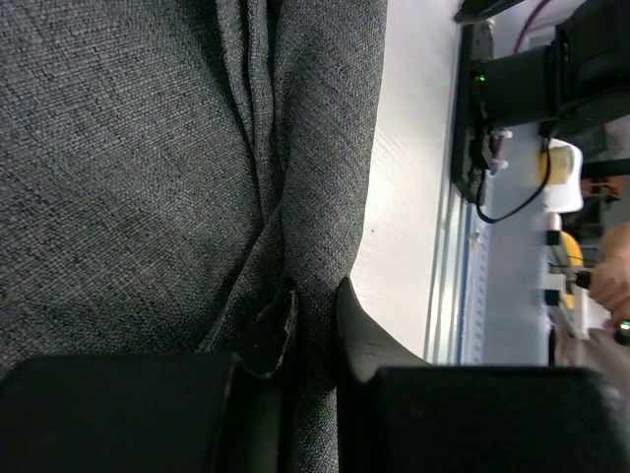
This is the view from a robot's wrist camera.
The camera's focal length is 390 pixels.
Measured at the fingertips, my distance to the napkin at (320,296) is 13 mm.
